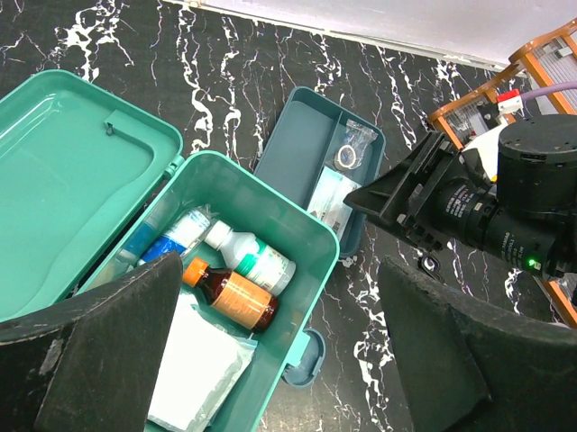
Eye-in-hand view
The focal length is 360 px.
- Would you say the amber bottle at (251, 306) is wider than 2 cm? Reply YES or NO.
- YES.
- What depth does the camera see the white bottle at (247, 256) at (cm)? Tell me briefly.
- Estimated at 36.9 cm.
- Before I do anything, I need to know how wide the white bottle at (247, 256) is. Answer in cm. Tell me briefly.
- I'd estimate 4.2 cm.
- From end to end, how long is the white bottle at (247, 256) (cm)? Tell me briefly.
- About 10.1 cm.
